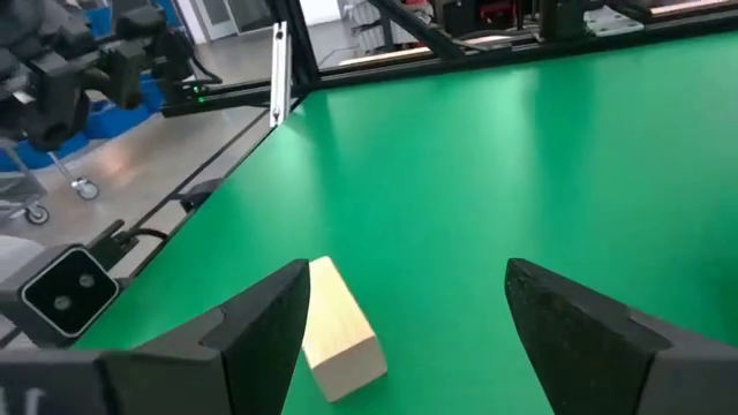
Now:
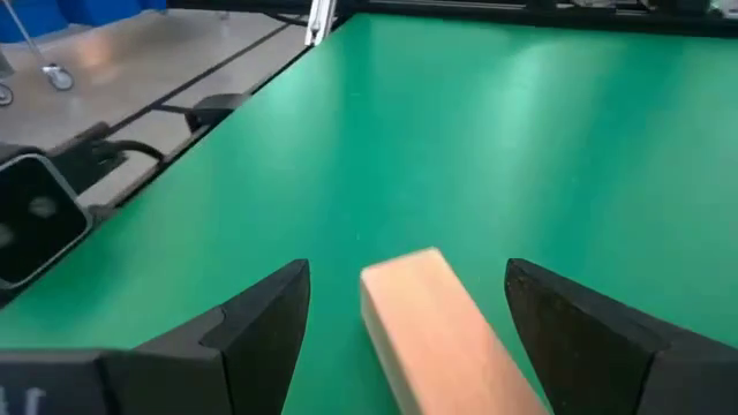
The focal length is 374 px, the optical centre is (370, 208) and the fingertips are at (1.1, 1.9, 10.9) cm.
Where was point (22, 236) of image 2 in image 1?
[75, 302]
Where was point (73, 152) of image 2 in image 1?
[101, 243]
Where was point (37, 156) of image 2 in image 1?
[81, 248]
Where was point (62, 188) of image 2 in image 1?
[99, 267]
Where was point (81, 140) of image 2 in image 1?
[106, 234]
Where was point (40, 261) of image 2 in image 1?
[87, 318]
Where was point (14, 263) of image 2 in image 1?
[71, 320]
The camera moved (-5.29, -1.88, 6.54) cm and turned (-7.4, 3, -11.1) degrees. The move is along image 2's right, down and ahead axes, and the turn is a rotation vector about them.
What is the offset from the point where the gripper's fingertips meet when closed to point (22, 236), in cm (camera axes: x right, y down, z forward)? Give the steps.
In image 1: (75, 302)
Lens distortion: small
With the camera's turn undone = (75, 302) rotated by (7.4, -3, 11.1) degrees = (38, 194)
Parallax in y = 194 − 236 = -42 px
Pixels from centre = 194 − 208 = -14 px
Depth = (focal length × move down − pixels from centre × move ahead) / parallax = (374 × (-1.88) − (-14) × 6.54) / (-42) = (-703.12 − (-91.56)) / (-42) = -611.56 / (-42) = 14.6 cm
Right of the camera ≈ -13.8 cm
Down from the camera ≈ 1.1 cm
Offset = (right, down, depth) − fingertips = (-13.8, 1.1, 14.6) − (1.1, 1.9, 10.9) = (-14.9, -0.8, 3.7) cm
Between the fingers? no
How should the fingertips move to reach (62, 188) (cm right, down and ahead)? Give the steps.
In image 1: (99, 267)
Lens distortion: small
With the camera's turn undone = (99, 267) rotated by (7.4, -3, 11.1) degrees = (67, 163)
Parallax in y = 163 − 188 = -25 px
Pixels from centre = 163 − 208 = -45 px
Depth = (focal length × move down − pixels from centre × move ahead) / parallax = (374 × (-1.88) − (-45) × 6.54) / (-25) = (-703.12 − (-294.3)) / (-25) = -408.82 / (-25) = 16.4 cm
Right of the camera ≈ -13.7 cm
Down from the camera ≈ -0.9 cm
Offset = (right, down, depth) − fingertips = (-13.7, -0.9, 16.4) − (1.1, 1.9, 10.9) = (-14.8, -2.8, 5.5) cm
Between the fingers? no
